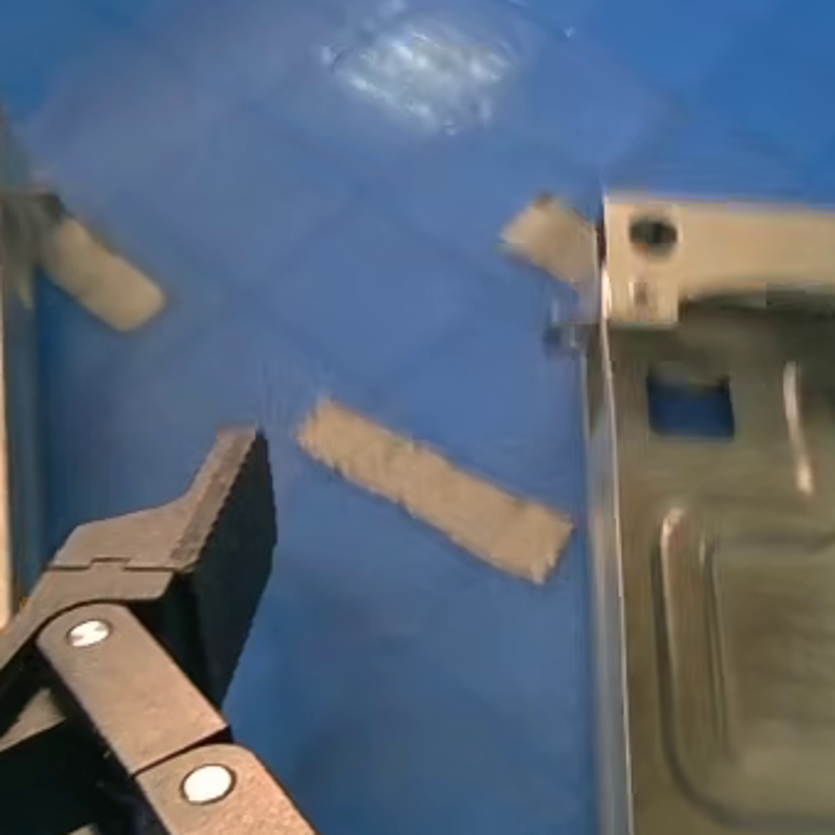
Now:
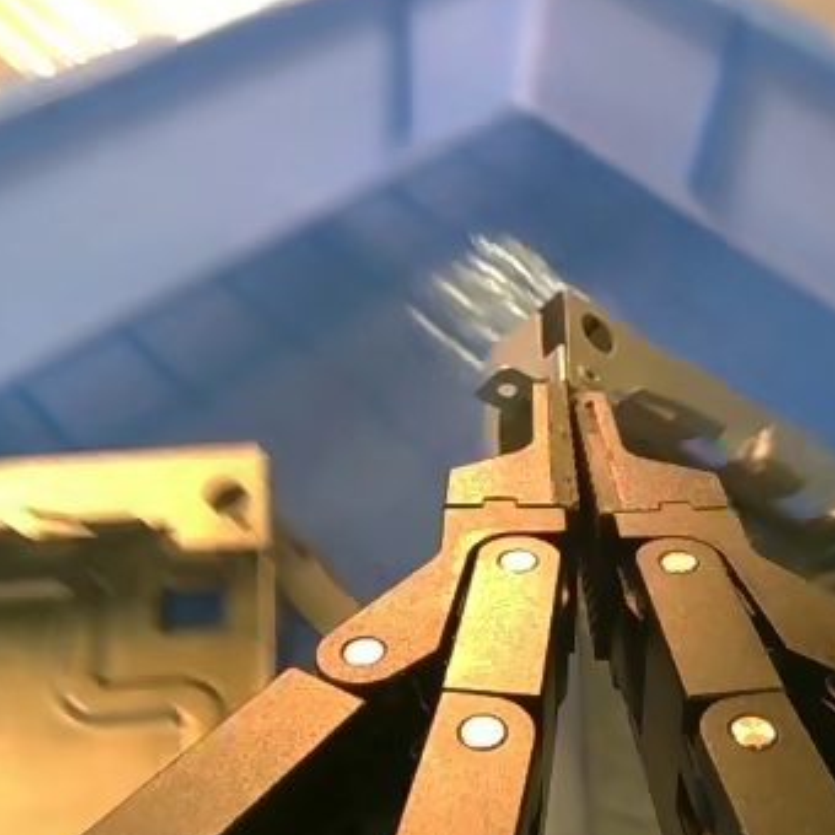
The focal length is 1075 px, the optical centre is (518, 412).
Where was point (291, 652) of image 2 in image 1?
[55, 337]
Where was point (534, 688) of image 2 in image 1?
on the gripper
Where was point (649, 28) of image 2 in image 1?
out of view
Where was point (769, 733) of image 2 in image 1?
on the gripper
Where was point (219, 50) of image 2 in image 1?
out of view
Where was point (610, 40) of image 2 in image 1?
out of view
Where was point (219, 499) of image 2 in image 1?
out of view
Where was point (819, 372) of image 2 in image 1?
out of view
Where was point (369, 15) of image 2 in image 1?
out of view
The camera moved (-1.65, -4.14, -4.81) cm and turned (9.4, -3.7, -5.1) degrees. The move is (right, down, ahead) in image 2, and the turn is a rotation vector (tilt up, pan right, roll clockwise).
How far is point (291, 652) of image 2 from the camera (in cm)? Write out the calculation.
In image 1: (55, 337)
Lens distortion: small
Without the rotation = (55, 337) rotated by (-9.4, 3.7, 5.1) degrees = (136, 476)
Disparity in y = 476 - 652 = -176 px
Pixels from centre = 476 - 412 = 64 px
Depth = (focal length × move down - pixels from centre × move ahead) / disparity = (1075 × (-4.14) - 64 × (-4.81)) / (-176) = (-4450.5 - (-307.84)) / (-176) = -4142.66 / (-176) = 23.5 cm
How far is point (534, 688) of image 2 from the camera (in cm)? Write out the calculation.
In image 1: it moves with the camera, so can't triangulate
Depth ≈ 9.3 cm
